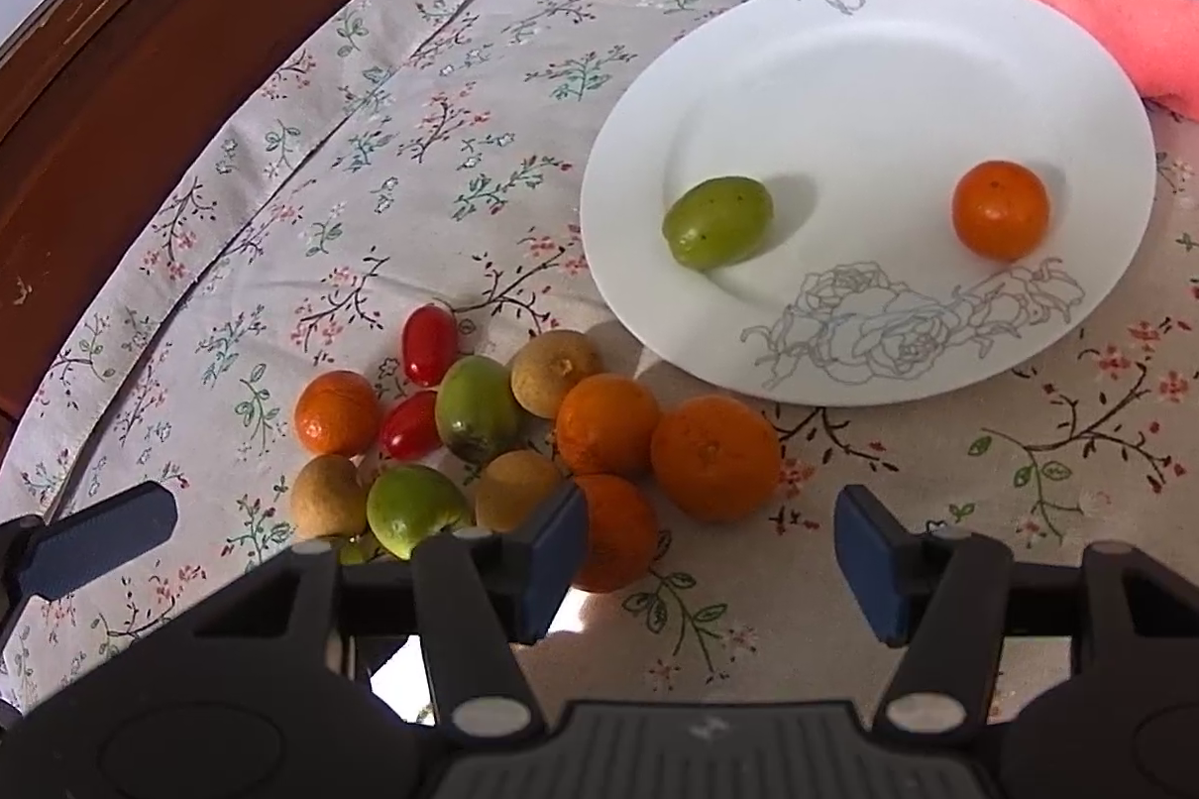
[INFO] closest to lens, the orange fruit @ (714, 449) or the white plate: orange fruit
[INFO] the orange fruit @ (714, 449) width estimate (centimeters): 3.2
